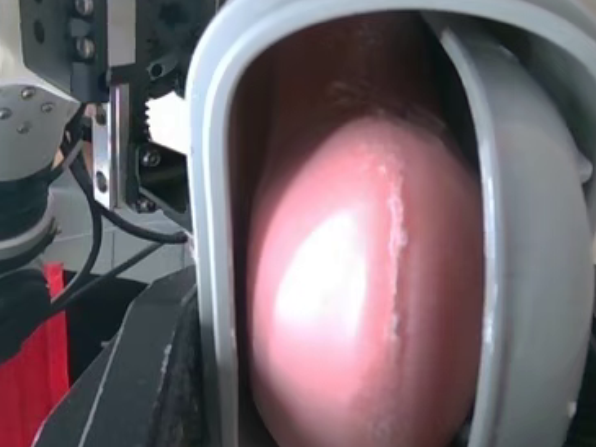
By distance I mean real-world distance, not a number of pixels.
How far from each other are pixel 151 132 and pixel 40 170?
12.5 centimetres

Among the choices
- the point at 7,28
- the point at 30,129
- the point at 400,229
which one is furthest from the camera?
the point at 30,129

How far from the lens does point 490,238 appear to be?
5.5cm

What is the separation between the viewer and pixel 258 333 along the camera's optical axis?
0.218ft

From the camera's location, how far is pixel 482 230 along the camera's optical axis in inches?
2.39

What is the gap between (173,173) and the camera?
6.75 inches

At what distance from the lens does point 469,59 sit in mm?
62

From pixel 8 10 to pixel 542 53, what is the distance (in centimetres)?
13.6

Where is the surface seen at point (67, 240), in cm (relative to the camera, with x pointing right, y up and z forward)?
(-12.4, -0.9, 34.8)

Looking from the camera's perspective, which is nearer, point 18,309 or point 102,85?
point 102,85

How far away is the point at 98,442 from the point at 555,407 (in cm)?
4.3

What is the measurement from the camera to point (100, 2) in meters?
0.145

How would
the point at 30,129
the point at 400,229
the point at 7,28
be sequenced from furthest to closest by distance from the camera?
the point at 30,129
the point at 7,28
the point at 400,229

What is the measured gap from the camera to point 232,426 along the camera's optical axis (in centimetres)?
7.2

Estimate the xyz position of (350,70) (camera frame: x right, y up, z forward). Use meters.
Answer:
(0.006, 0.017, 0.069)

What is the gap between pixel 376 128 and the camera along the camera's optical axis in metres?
0.063

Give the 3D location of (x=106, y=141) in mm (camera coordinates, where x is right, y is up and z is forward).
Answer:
(-50, 22, 168)

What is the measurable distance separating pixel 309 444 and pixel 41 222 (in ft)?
0.881

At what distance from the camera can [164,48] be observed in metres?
0.164

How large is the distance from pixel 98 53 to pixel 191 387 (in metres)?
0.106

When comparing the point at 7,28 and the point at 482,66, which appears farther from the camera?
the point at 7,28

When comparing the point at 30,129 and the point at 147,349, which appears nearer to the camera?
the point at 147,349
